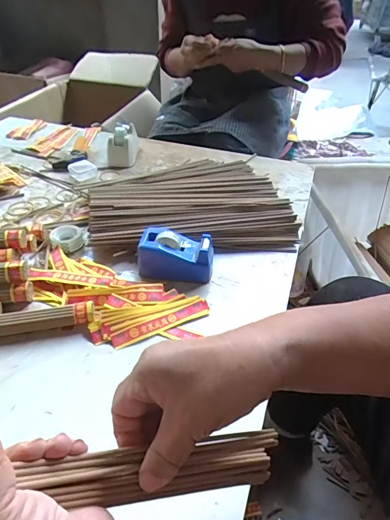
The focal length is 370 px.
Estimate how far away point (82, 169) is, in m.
0.74
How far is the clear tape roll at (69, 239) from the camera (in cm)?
56.9
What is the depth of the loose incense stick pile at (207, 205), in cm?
66.5
